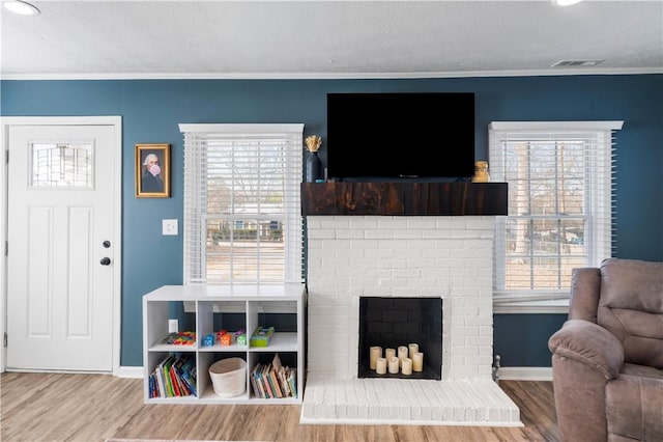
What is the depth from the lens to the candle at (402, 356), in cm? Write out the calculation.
Edges: (400, 345), (400, 365)
Physical size across the line of sight ≈ 14.7 cm
Size in the image = 365 - 345 = 20 px
Focal length ≈ 370 px
Depth = focal length · physical size / size in the image = 370 · 14.7 / 20 = 271.9 cm
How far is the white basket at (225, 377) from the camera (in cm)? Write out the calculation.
Edges: (227, 358), (227, 398)
Physical size across the line of sight ≈ 27.2 cm
Size in the image = 398 - 358 = 40 px
Depth = focal length · physical size / size in the image = 370 · 27.2 / 40 = 251.6 cm
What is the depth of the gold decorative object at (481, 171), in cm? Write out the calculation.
Edges: (480, 160), (480, 182)
Physical size across the line of sight ≈ 15.9 cm
Size in the image = 182 - 160 = 22 px
Depth = focal length · physical size / size in the image = 370 · 15.9 / 22 = 267.4 cm
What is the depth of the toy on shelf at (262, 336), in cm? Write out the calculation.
Edges: (250, 336), (272, 336)
Physical size across the line of sight ≈ 14.9 cm
Size in the image = 272 - 250 = 22 px
Depth = focal length · physical size / size in the image = 370 · 14.9 / 22 = 250.6 cm
